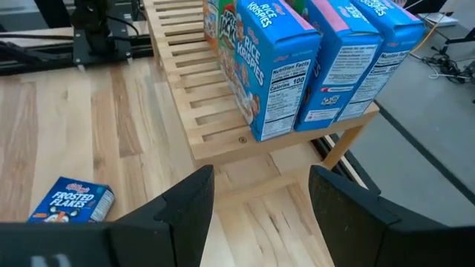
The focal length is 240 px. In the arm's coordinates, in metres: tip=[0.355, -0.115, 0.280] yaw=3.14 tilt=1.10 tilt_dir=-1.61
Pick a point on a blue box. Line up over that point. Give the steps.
Blue box: at (398, 24)
Where the gripper would land: below the picture
Error right in the picture: about 0.123 m
Error up in the picture: about 0.147 m
Picture right, in the arm's axes = (cos(yaw), sin(yaw)) = (cos(3.14), sin(3.14)) = (-1.000, 0.002)
Picture up, in the arm's axes = (-sin(yaw), cos(yaw)) = (-0.002, -1.000)
Move = error right * picture right + error up * picture up = 0.123 * (-1.000, 0.002) + 0.147 * (-0.002, -1.000) = (-0.123, -0.147) m
Target = tip + move = (0.355, -0.115) + (-0.123, -0.147) = (0.232, -0.262) m
Length of the move = sqrt((-0.123)^2 + (-0.147)^2) = 0.192 m
Already lined up (within 0.02 m)? 0.192 >= 0.02, so no
